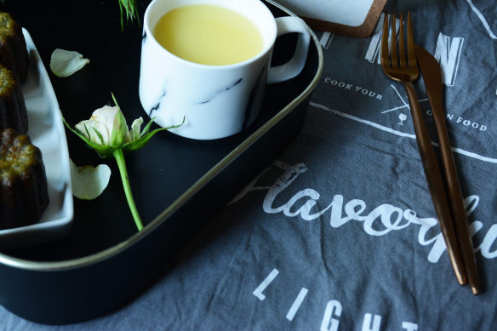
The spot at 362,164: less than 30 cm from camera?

nope

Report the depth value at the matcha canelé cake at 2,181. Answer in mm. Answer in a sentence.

The matcha canelé cake at 2,181 appears at a camera distance of 543 mm.

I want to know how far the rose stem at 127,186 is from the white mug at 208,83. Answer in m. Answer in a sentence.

The distance from the rose stem at 127,186 to the white mug at 208,83 is 0.080 m.

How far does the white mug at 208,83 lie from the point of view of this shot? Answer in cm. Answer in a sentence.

The z-distance from the camera to the white mug at 208,83 is 58.9 cm.

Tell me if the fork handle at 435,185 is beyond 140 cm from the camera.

nope

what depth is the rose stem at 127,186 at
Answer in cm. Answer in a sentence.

Looking through the camera, the rose stem at 127,186 is about 58.4 cm away.

